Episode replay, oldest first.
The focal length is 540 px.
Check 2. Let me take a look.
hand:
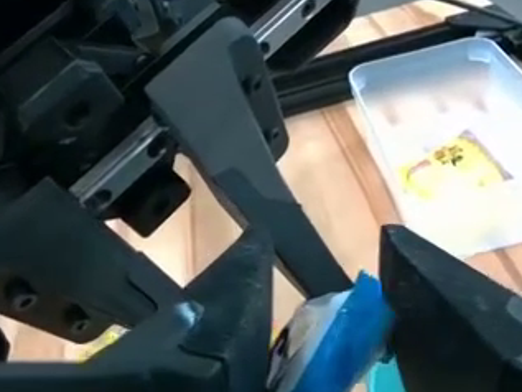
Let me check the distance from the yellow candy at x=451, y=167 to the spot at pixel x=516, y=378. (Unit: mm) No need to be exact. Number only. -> 380
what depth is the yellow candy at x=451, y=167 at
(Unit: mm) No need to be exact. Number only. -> 414
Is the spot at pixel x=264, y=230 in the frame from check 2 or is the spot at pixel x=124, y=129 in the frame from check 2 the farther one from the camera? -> spot at pixel x=124, y=129 in the frame from check 2
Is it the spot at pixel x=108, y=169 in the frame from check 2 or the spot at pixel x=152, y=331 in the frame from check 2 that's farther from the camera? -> spot at pixel x=108, y=169 in the frame from check 2
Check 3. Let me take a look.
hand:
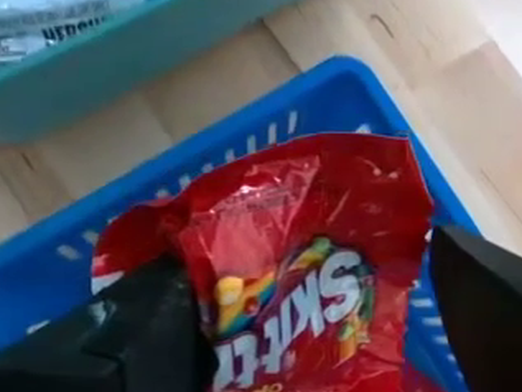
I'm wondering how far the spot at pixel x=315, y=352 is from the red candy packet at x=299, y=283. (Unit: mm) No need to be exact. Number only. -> 14
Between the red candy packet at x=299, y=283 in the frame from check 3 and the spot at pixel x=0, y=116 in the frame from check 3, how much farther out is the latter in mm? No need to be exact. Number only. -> 40
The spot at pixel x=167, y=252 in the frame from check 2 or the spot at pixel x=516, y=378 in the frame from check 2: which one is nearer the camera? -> spot at pixel x=516, y=378 in the frame from check 2
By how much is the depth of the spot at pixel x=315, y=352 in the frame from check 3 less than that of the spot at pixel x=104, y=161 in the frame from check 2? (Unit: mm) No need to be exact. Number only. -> 42
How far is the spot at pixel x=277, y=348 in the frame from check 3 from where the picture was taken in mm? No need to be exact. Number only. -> 98
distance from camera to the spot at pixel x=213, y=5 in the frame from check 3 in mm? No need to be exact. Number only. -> 138
